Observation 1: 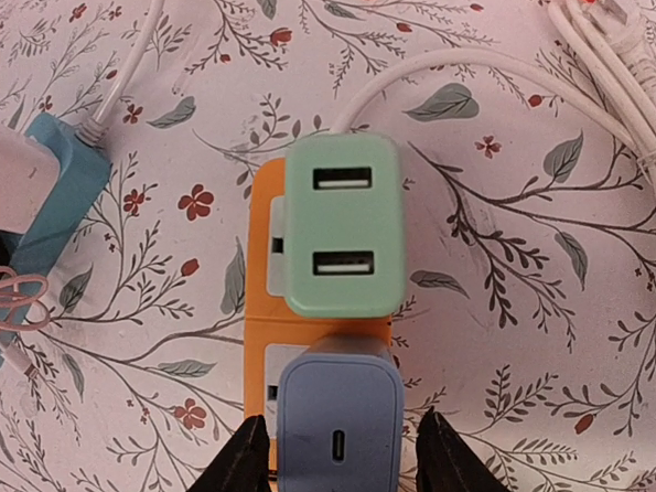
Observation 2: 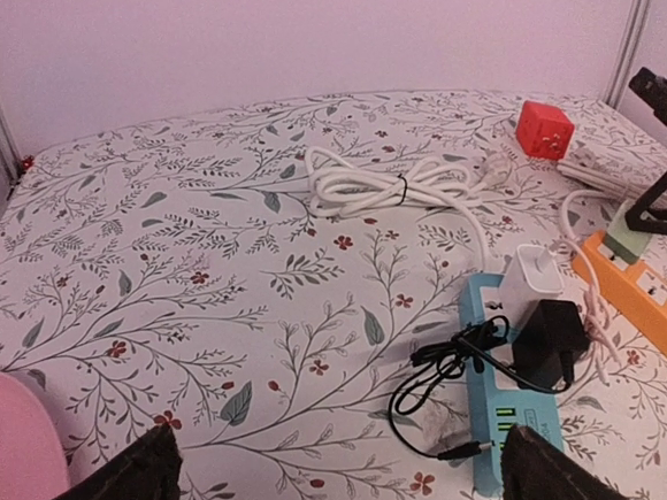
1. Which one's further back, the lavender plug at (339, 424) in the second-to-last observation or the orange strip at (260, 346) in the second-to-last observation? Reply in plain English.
Comparing the orange strip at (260, 346) in the second-to-last observation and the lavender plug at (339, 424) in the second-to-last observation, the more distant object is the orange strip.
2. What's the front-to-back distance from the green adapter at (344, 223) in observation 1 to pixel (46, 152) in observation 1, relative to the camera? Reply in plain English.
Subtracting the depth of the green adapter at (344, 223) in observation 1 from that of pixel (46, 152) in observation 1 gives 58 mm.
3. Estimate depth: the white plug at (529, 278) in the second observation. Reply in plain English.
The depth of the white plug at (529, 278) in the second observation is 224 mm.
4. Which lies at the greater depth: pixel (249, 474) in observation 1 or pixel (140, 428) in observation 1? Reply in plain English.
Of pixel (249, 474) in observation 1 and pixel (140, 428) in observation 1, the one farther from the camera is pixel (140, 428) in observation 1.
